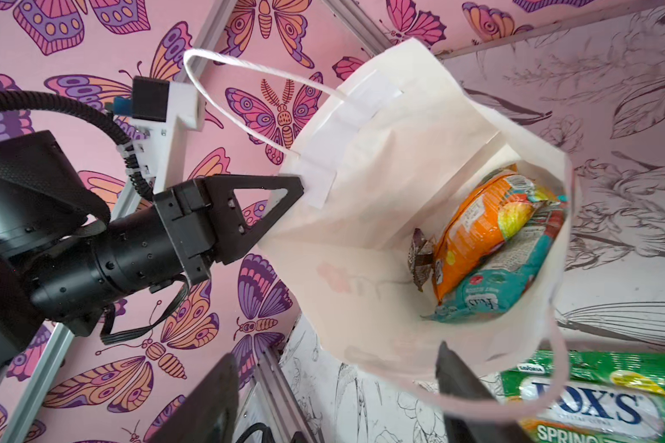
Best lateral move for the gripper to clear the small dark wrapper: left.
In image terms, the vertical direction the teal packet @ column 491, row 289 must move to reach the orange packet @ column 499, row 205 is up.
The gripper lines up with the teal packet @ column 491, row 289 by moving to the right.
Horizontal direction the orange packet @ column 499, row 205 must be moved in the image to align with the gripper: left.
